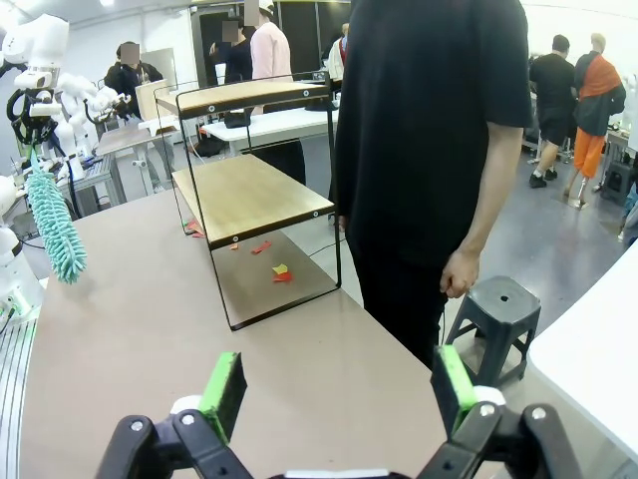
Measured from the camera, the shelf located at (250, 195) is 0.617 m away.
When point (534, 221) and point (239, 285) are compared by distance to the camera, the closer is point (239, 285).
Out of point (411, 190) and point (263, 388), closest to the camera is point (263, 388).
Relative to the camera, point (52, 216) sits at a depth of 0.628 m.
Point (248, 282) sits 0.673 m from the camera.
